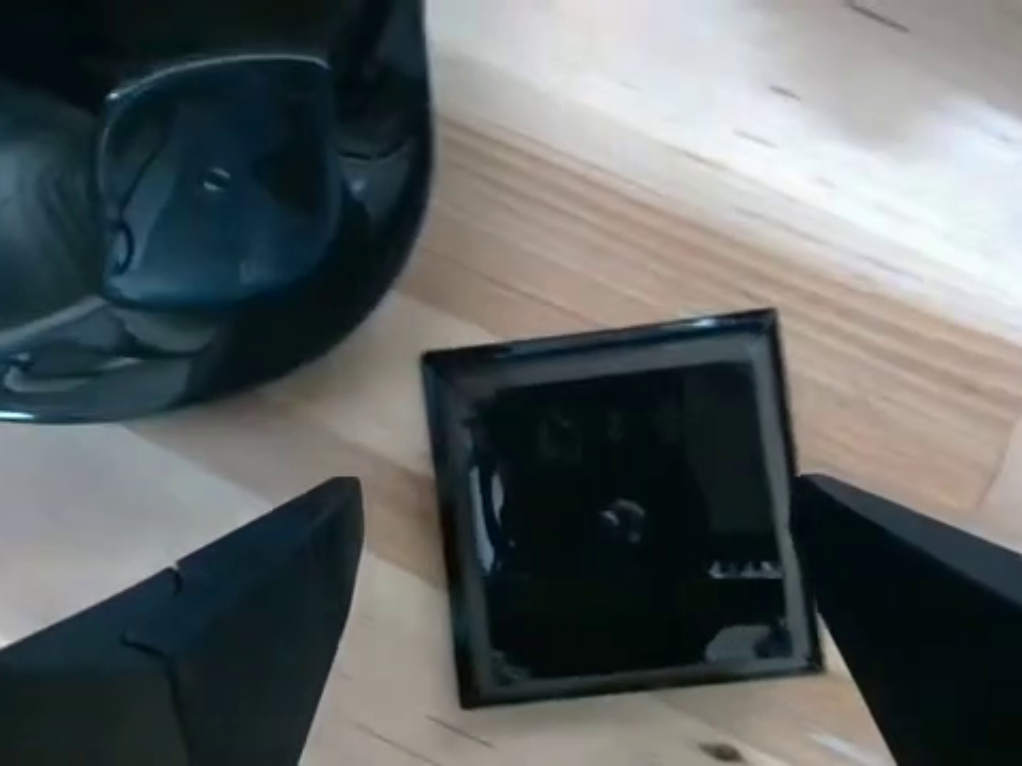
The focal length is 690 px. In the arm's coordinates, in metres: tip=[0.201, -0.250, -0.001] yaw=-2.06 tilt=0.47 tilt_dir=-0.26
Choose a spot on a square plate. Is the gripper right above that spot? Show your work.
Square plate: pixel (618, 501)
Going straight down, the gripper lands at: (590, 497)
Error right in the picture ≈ 0.004 m
Error up in the picture ≈ 0.000 m
Picture right, in the arm's axes = (cos(yaw), sin(yaw)) = (cos(-2.06), sin(-2.06)) = (-0.470, -0.883)
Picture up, in the arm's axes = (-sin(yaw), cos(yaw)) = (0.883, -0.470)
Move = error right · picture right + error up · picture up = 0.004 · (-0.470, -0.883) + 0.000 · (0.883, -0.470) = (-0.002, -0.004) m
Goal = tip + move = (0.201, -0.250) + (-0.002, -0.004) = (0.199, -0.254) m
Distance to move = √((-0.002)² + (-0.004)²) = 0.004 m
Lined up (within 0.02 m)? 0.004 < 0.02, so yes
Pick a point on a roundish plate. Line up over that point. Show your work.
Roundish plate: pixel (152, 194)
Going straight down, the gripper lands at: (590, 497)
Error right in the picture ≈ -0.060 m
Error up in the picture ≈ 0.043 m
Picture right, in the arm's axes = (cos(yaw), sin(yaw)) = (cos(-2.06), sin(-2.06)) = (-0.470, -0.883)
Picture up, in the arm's axes = (-sin(yaw), cos(yaw)) = (0.883, -0.470)
Move = error right · picture right + error up · picture up = -0.060 · (-0.470, -0.883) + 0.043 · (0.883, -0.470) = (0.066, 0.033) m
Goal = tip + move = (0.201, -0.250) + (0.066, 0.033) = (0.267, -0.217) m
Distance to move = √(0.066² + 0.033²) = 0.074 m
Lined up before the move (within 0.02 m)? 0.074 ≥ 0.02, so no
